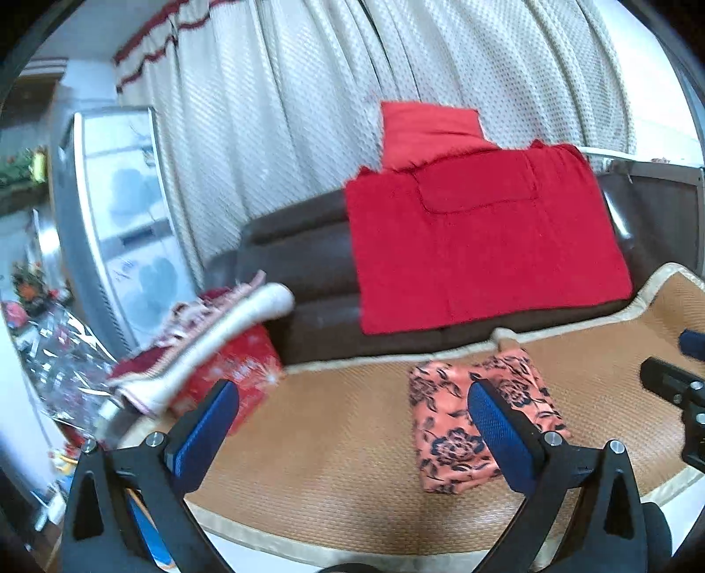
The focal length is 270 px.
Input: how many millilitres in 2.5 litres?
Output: 2500 ml
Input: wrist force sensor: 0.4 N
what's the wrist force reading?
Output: 0.4 N
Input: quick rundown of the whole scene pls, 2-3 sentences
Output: A dark sofa with a tan woven mat on its seat stands in front of a pale patterned curtain. A red cloth is draped over the backrest, and folded fabrics sit on the seat and at the left end. Black gripper parts with blue pads show along the lower and right edges, with some clutter on the far left.
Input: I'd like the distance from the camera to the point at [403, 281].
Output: Around 79.1 centimetres.
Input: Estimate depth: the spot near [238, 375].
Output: That's 58.0 centimetres.
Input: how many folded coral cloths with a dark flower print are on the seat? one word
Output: One
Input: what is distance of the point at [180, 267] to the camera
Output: I'd estimate 127.2 centimetres.
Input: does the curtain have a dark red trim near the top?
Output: Yes, there is dark red trim along the top of the curtain.
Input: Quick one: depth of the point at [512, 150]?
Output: Around 68.3 centimetres.
